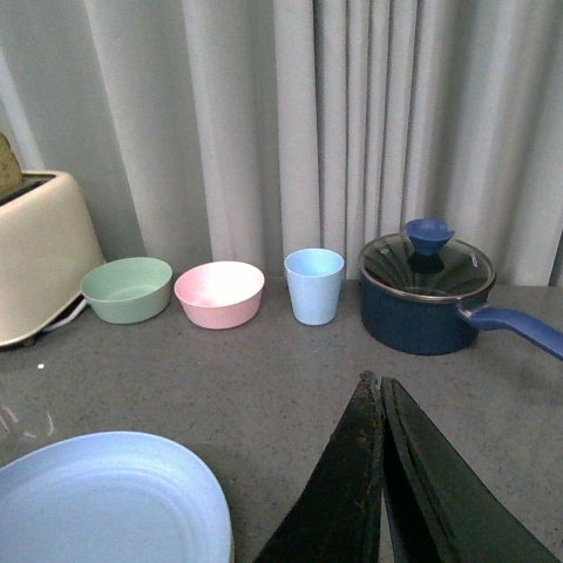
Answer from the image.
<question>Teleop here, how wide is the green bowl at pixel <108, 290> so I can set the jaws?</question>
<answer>0.116 meters.</answer>
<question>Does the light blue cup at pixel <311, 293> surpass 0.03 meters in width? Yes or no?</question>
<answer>Yes.</answer>
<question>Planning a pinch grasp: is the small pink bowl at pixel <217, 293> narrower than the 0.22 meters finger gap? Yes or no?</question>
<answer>Yes.</answer>
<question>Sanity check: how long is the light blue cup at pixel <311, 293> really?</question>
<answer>0.104 meters.</answer>
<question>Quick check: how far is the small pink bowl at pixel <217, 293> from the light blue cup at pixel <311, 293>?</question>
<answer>0.160 meters.</answer>
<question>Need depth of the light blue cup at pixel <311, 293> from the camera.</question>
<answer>0.574 meters.</answer>
